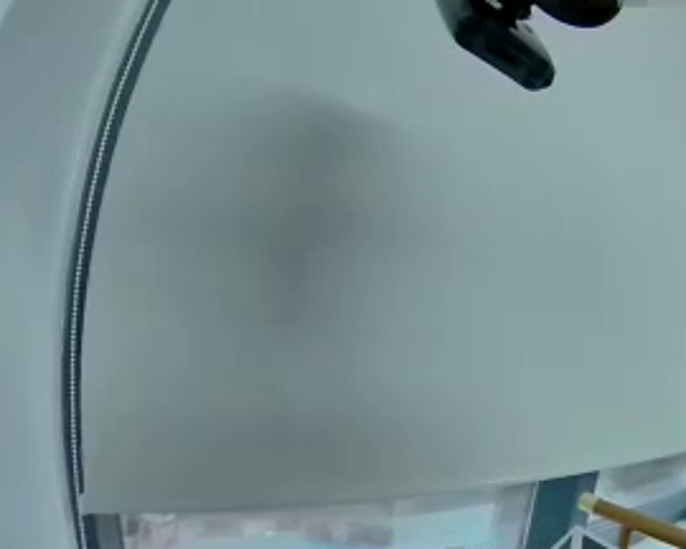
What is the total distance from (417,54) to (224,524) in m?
0.89

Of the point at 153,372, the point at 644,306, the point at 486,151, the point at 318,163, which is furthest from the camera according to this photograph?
the point at 644,306

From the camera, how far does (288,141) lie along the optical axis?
47.7cm

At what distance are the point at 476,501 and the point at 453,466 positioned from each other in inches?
20.70

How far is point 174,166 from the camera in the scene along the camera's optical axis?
44.0 cm

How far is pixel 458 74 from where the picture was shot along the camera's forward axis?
554 millimetres

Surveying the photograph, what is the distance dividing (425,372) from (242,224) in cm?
29.3

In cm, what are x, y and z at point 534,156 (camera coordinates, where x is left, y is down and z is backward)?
(-30.1, -20.9, -58.6)

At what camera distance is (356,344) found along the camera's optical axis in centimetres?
48.0

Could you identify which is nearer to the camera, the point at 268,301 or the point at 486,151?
the point at 268,301

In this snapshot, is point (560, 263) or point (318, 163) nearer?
point (318, 163)

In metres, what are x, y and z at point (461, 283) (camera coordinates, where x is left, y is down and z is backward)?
(-0.164, 0.009, -0.528)

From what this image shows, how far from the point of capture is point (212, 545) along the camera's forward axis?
26.01 inches

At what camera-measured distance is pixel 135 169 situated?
1.407 feet

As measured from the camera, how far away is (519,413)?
543 mm

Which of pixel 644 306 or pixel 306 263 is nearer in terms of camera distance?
pixel 306 263

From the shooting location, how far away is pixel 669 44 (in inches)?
30.59

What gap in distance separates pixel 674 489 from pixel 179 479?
1.77m

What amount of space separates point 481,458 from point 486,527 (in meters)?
0.54

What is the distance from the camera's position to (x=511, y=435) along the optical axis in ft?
1.76

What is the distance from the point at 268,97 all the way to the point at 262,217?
14.4 cm

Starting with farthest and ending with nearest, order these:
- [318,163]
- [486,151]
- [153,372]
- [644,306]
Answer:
[644,306] → [486,151] → [318,163] → [153,372]

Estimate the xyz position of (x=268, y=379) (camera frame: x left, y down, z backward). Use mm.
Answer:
(90, 119, -448)
